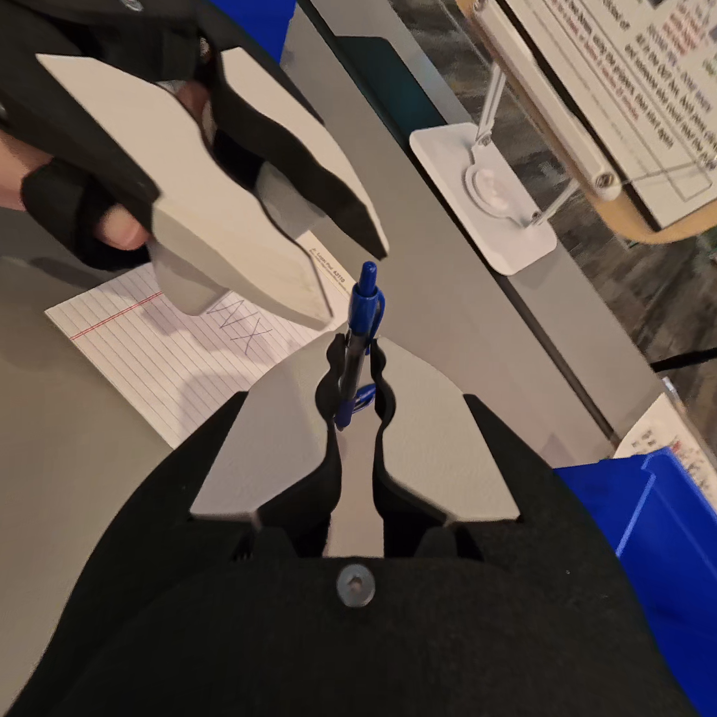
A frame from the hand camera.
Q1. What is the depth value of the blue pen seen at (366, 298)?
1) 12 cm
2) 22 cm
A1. 1

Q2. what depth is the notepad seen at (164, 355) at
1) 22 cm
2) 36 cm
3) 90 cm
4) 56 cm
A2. 1

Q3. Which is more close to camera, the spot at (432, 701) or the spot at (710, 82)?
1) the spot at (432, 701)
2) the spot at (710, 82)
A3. 1

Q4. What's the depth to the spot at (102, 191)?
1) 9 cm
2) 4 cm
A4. 1

